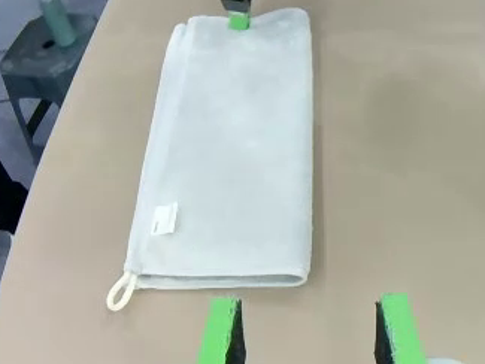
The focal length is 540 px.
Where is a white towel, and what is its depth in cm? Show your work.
Pixel: (224, 203)
Edge pixels: (145, 159), (312, 159)
Span in pixels = 312 - 145 = 167 px
Actual span ≈ 17.0 cm
Distance from the camera = focal length × actual span / span in pixels = 540 × 17.0 / 167 = 55.0 cm
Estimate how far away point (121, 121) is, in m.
0.570
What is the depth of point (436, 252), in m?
0.473
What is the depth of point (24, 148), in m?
1.686
